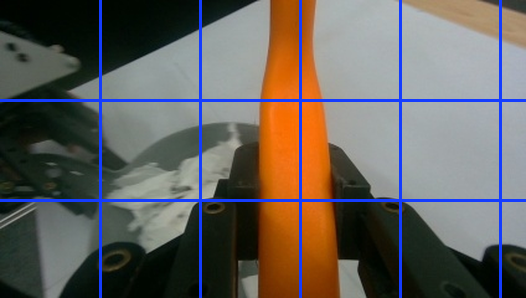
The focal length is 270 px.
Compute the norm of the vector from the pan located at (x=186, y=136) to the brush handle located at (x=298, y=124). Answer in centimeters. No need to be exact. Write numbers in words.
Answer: seventeen centimetres
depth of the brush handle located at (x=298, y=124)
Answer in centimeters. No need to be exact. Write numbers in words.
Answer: nine centimetres
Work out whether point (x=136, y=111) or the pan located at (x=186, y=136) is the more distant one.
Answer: point (x=136, y=111)
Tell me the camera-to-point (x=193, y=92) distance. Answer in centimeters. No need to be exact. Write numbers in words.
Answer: thirty-two centimetres
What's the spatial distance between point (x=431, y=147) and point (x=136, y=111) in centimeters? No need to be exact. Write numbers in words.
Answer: thirty-one centimetres
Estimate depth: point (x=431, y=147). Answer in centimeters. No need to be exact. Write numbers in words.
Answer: twenty-three centimetres
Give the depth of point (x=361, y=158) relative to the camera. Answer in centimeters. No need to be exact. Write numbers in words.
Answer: twenty-four centimetres
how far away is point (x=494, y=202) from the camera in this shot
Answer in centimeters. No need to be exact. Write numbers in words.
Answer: twenty centimetres
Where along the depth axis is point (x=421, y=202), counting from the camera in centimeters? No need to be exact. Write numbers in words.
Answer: twenty-one centimetres
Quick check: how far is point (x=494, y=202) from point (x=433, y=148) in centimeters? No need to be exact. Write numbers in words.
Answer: six centimetres
